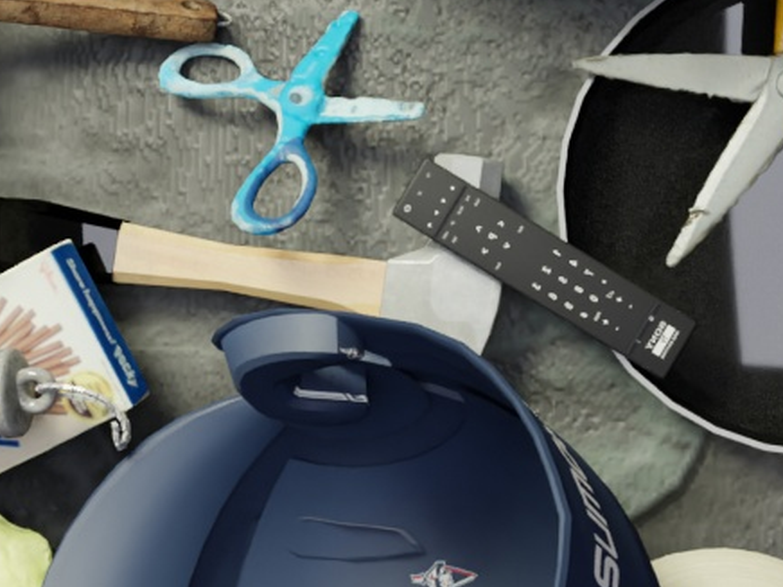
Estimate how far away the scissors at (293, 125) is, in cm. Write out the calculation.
Edge pixels: (230, 210), (425, 105)
Real size parallel to the image plane ≈ 10.3 cm
Apparent size = √((425 - 230)² + (210 - 105)²) = 221 px
Focal length ≈ 1650 px
Depth = focal length · real size / apparent size = 1650 · 10.3 / 221 = 76.9 cm
